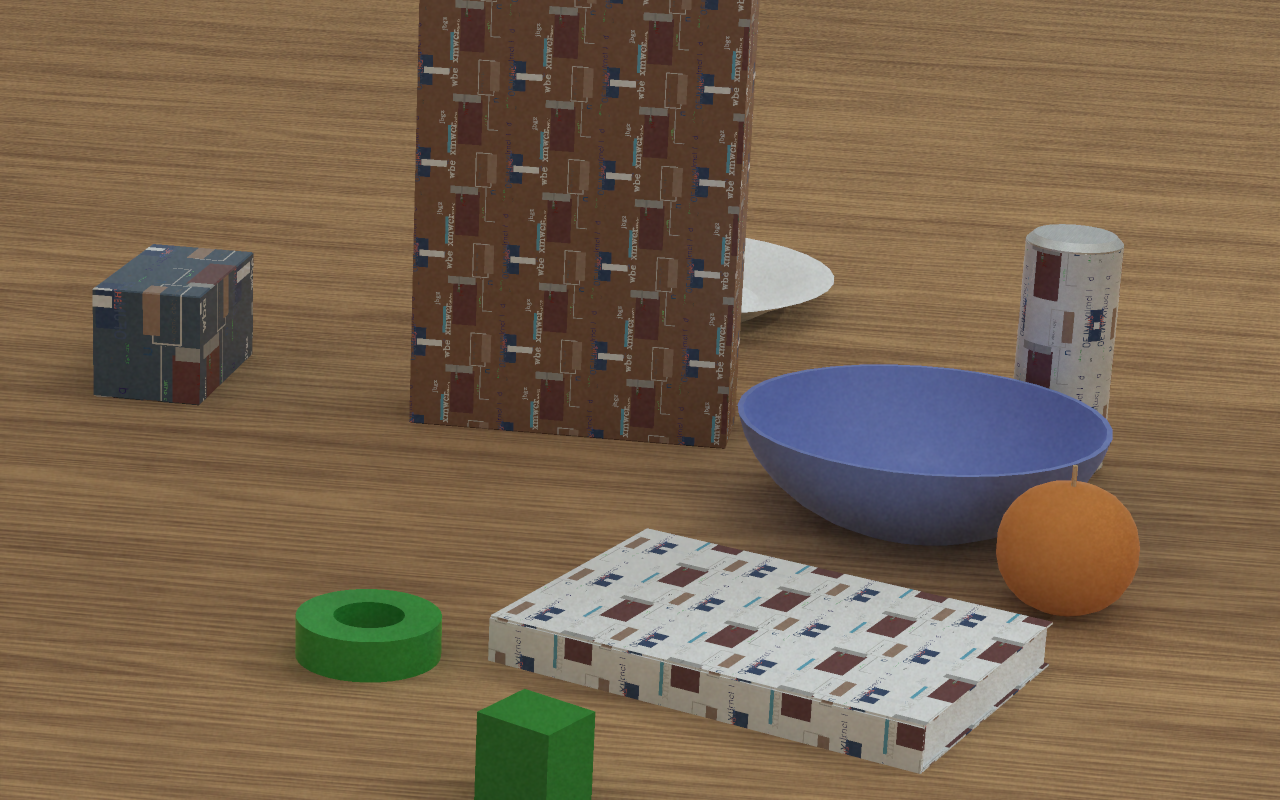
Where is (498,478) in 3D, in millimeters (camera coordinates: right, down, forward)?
(-76, 42, 1524)

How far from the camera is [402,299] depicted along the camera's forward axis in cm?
186.6

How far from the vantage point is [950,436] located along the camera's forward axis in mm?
1557

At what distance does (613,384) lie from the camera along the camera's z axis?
1.588 meters

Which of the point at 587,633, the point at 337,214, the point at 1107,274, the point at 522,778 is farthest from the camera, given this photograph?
the point at 337,214

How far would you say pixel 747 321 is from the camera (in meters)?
1.854

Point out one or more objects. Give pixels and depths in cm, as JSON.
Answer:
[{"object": "bowl", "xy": [918, 440], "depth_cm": 155.8}]

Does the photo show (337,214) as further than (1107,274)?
Yes

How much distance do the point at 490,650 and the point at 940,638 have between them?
20.1cm

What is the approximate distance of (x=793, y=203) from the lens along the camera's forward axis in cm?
219.1

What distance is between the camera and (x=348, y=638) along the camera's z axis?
1.245m

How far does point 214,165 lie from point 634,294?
0.742 meters

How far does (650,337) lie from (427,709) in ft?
1.329

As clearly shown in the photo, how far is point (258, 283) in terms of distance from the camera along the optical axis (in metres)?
1.888

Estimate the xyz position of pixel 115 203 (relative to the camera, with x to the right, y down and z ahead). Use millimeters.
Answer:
(-385, -144, 2087)

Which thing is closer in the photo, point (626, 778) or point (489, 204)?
point (626, 778)

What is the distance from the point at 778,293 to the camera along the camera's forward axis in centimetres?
189.3

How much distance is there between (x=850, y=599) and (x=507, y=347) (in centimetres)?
34.8
